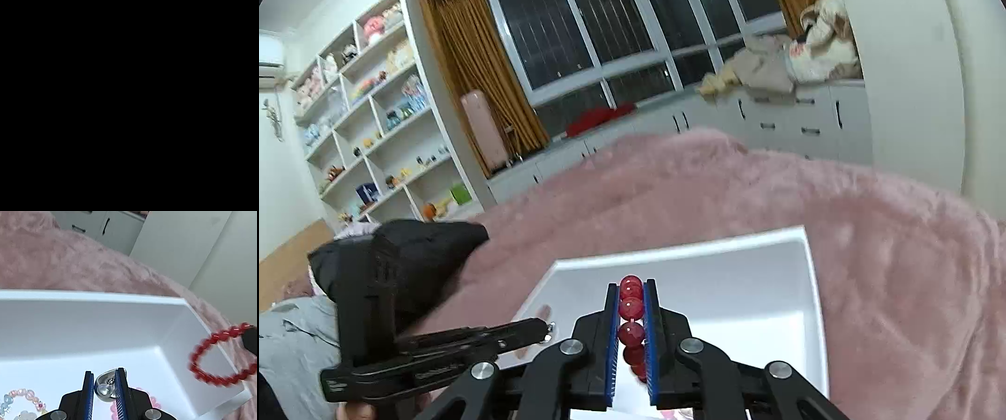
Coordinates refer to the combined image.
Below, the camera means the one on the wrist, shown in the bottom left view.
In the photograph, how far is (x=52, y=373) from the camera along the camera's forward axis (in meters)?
0.244

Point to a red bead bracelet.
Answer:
(220, 357)

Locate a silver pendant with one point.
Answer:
(105, 384)

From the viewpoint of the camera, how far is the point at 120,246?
58.29 inches

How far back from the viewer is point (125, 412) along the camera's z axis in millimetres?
83

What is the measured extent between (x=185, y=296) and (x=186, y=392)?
12.96 inches

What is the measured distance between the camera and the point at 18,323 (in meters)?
0.200

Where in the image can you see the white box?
(65,311)

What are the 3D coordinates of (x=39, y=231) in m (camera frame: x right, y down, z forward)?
(-0.251, -0.246, 0.522)

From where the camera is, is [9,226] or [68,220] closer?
[9,226]

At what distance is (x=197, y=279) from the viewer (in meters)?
1.144

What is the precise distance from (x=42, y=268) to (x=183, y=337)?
305mm

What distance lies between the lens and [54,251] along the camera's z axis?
462 millimetres

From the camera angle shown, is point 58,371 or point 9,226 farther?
point 9,226

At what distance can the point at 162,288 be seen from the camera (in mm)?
530

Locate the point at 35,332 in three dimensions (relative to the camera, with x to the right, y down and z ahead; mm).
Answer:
(-106, 19, 218)

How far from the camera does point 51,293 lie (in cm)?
20.5

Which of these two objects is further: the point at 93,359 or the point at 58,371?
the point at 93,359

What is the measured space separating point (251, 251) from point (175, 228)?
0.455m

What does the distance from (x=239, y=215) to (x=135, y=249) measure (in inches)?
24.87
